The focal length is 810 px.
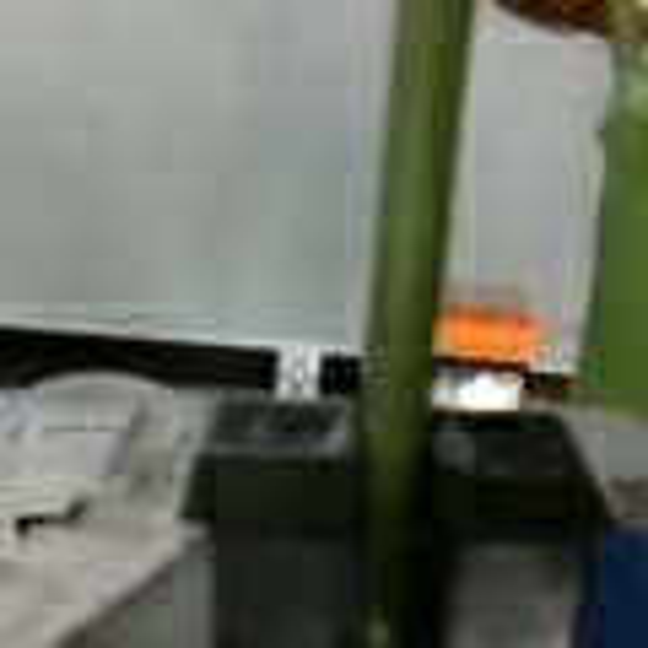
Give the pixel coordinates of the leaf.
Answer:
[612, 256]

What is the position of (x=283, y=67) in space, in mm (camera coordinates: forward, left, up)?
(271, 22, 93)

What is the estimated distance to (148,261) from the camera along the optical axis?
0.304 metres

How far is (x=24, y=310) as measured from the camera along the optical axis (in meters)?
0.315

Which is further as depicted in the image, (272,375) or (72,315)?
(272,375)

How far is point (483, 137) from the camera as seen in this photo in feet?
0.943

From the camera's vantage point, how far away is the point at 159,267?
1.001 ft

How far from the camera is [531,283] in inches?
12.28

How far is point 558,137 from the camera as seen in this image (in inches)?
11.35

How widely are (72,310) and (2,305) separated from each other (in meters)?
0.026

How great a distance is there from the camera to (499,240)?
304 mm

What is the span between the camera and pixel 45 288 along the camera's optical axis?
31.0 centimetres

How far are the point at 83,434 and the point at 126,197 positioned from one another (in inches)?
6.46

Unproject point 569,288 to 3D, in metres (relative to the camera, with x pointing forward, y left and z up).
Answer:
(0.314, -0.084, 0.023)

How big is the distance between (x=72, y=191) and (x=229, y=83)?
0.069 m

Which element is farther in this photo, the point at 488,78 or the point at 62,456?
the point at 62,456

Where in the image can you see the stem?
[413, 310]

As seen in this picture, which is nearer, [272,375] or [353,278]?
[353,278]

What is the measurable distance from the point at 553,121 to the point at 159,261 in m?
0.150
